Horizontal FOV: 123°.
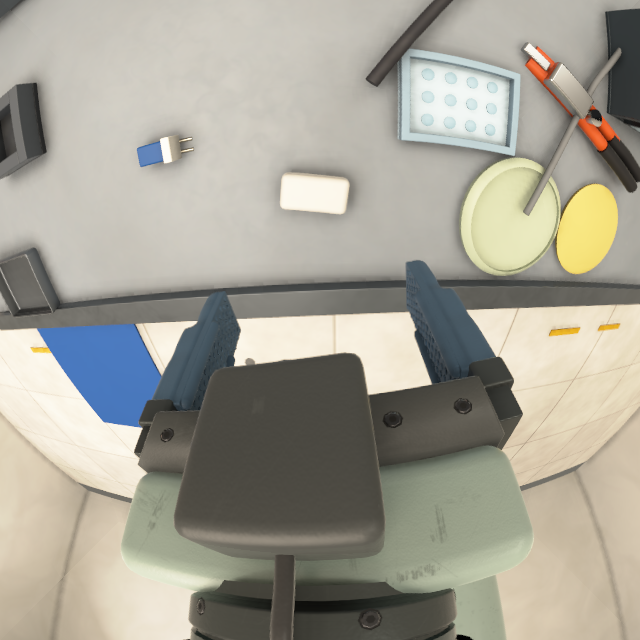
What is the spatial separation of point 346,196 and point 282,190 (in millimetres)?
84

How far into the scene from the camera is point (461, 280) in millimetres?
475

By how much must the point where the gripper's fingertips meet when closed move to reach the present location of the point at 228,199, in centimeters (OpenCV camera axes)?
(-13.1, -16.2, 23.5)

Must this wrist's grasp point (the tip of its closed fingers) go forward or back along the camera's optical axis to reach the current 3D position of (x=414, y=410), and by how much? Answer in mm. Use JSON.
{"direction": "back", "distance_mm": 91}

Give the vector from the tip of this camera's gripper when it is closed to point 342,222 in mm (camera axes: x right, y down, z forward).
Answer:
(34, -131, 262)

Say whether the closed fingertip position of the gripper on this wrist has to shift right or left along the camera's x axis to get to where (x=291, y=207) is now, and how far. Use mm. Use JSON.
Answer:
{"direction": "left", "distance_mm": 37}

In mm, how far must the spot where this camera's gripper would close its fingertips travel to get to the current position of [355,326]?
413

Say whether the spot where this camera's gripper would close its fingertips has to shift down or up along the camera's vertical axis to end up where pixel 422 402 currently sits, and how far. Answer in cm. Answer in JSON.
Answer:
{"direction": "down", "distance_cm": 3.2}

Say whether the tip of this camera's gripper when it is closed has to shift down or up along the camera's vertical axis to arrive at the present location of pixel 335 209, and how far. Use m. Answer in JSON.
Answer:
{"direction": "up", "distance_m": 0.135}

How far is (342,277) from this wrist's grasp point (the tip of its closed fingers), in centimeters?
32.6

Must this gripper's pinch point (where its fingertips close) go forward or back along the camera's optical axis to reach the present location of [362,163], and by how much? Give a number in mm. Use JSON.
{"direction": "forward", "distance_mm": 208}

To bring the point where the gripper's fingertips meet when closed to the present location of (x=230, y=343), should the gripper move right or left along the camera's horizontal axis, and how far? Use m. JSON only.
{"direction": "left", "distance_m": 0.045}

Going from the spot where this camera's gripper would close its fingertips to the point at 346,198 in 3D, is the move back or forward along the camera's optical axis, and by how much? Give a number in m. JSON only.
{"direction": "forward", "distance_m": 0.214}

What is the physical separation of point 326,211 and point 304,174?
0.192ft

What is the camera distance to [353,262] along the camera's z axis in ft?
1.511

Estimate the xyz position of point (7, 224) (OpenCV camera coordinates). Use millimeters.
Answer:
(-669, -205, 360)

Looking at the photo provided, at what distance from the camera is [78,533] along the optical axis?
122.2 cm

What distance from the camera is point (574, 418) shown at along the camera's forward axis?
2.935ft

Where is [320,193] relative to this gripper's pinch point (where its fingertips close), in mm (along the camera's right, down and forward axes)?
(2, -153, 207)

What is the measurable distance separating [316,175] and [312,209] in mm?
47
